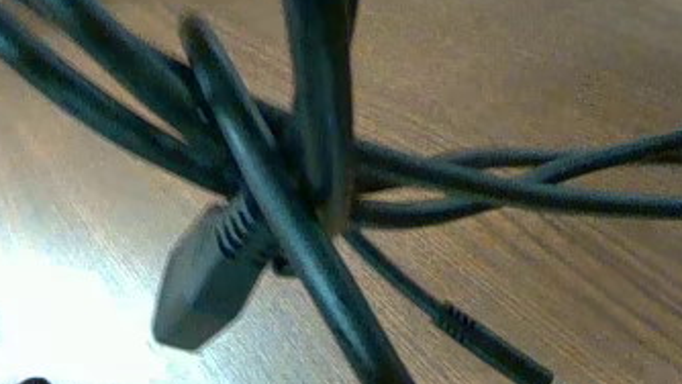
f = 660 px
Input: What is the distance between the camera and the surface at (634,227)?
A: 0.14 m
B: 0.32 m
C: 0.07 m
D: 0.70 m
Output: B: 0.32 m
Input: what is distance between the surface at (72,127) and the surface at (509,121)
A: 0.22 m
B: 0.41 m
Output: B: 0.41 m
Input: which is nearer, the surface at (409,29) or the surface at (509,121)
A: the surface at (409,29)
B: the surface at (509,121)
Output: B: the surface at (509,121)
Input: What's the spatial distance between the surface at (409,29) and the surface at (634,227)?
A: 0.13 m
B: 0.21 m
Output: B: 0.21 m
